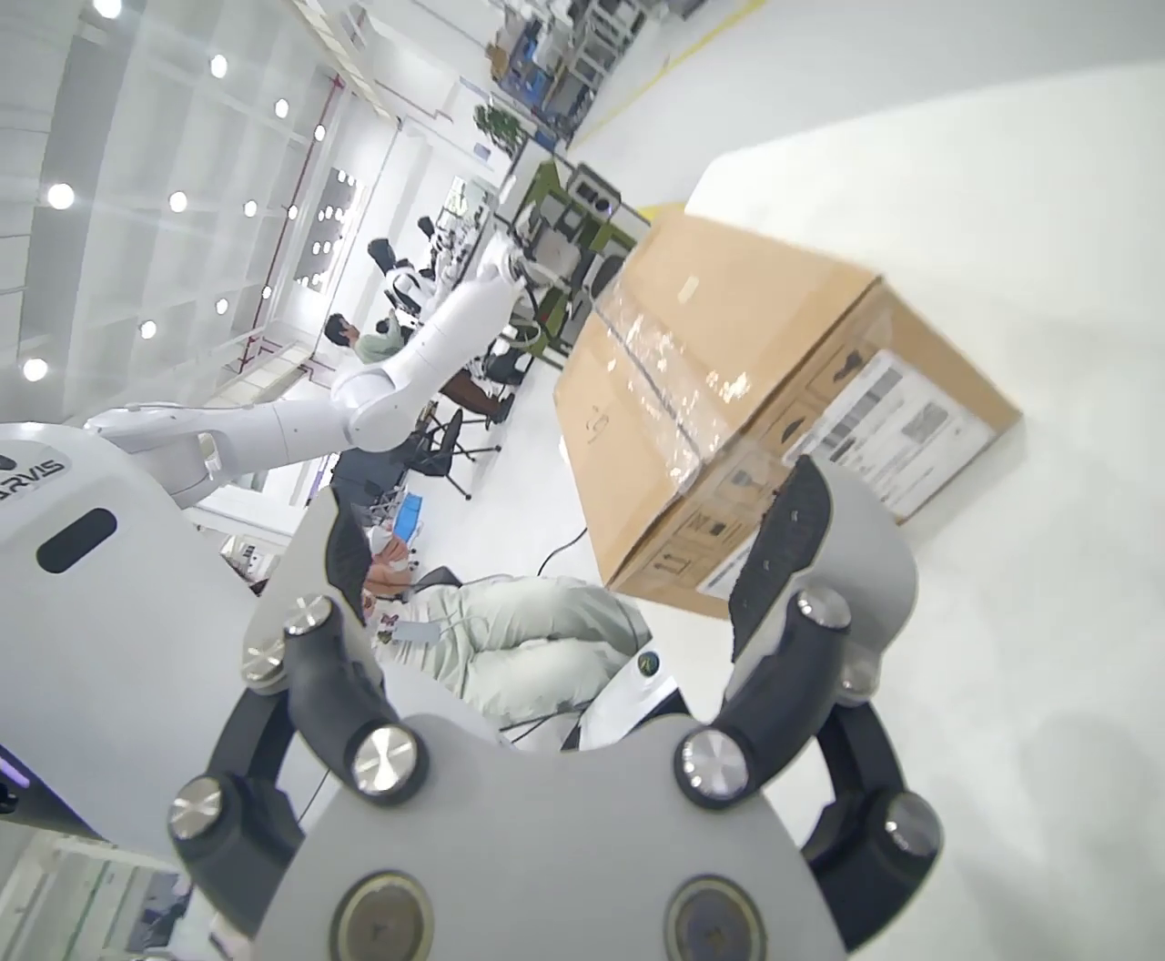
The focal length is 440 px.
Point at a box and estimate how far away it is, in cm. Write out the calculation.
Pixel: (730, 355)
Edges: (599, 569), (879, 277)
Apparent size = √((879 - 599)² + (569 - 277)²) = 405 px
Physical size ≈ 23.6 cm
Distance from the camera = focal length · physical size / apparent size = 440 · 23.6 / 405 = 25.6 cm
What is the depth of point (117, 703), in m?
0.279
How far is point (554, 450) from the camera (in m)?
2.508
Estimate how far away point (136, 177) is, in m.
3.553
